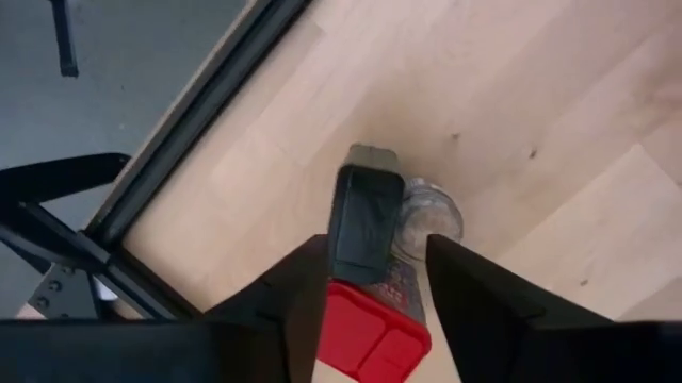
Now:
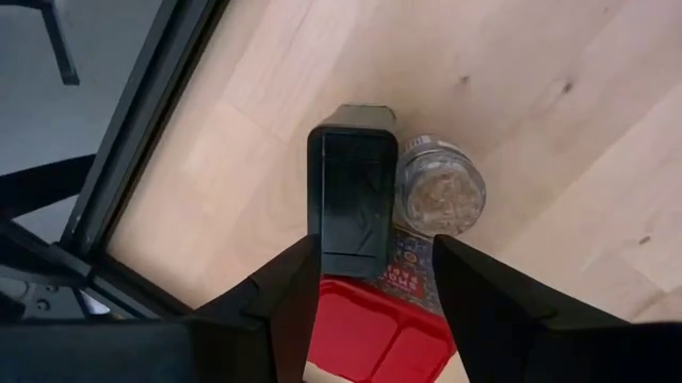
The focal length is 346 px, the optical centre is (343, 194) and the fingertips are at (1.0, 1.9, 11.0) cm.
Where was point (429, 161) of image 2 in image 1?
[423, 199]
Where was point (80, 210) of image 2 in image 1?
[112, 202]
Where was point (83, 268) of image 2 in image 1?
[103, 256]
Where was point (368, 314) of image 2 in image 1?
[364, 314]
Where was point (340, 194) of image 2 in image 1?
[356, 217]
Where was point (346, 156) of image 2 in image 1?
[365, 190]
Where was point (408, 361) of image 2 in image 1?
[390, 357]
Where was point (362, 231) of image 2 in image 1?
[368, 247]
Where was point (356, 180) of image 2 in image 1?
[370, 209]
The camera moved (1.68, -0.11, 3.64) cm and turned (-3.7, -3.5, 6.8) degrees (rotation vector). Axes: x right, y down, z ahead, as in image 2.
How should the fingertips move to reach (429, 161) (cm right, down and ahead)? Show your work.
Match in image 1: (423, 199)
Lens distortion: small
Corrected for the turn = (423, 199) rotated by (3.7, 3.5, -6.8) degrees = (444, 166)
Parallax in x = 444 - 429 = 15 px
Pixels from centre = 444 - 343 = 101 px
Depth = (focal length * move right - pixels from centre * move ahead) / parallax = (346 * 1.68 - 101 * 3.64) / 15 = (581.28 - 367.64) / 15 = 213.64 / 15 = 14.2 cm
Right of the camera = (x - centre x) * depth / focal length = (429 - 343) * 14.2 / 346 = 3.5 cm
Down from the camera = (y - centre y) * depth / focal length = (161 - 194) * 14.2 / 346 = -1.4 cm
Offset = (right, down, depth) - fingertips = (3.5, -1.4, 14.2) - (1.0, 1.9, 11.0) = (2.5, -3.3, 3.2) cm
Would the fingertips close on that exact spot? no
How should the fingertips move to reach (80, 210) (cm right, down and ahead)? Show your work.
Match in image 1: (112, 202)
Lens distortion: small
Corrected for the turn = (112, 202) rotated by (3.7, 3.5, -6.8) degrees = (143, 205)
Parallax in x = 143 - 80 = 63 px
Pixels from centre = 143 - 343 = -200 px
Depth = (focal length * move right - pixels from centre * move ahead) / parallax = (346 * 1.68 - (-200) * 3.64) / 63 = (581.28 - (-728)) / 63 = 1309.28 / 63 = 20.8 cm
Right of the camera ≈ -16.1 cm
Down from the camera ≈ 0.9 cm
Offset = (right, down, depth) - fingertips = (-16.1, 0.9, 20.8) - (1.0, 1.9, 11.0) = (-17.1, -1.0, 9.8) cm
Would the fingertips close on that exact spot? no
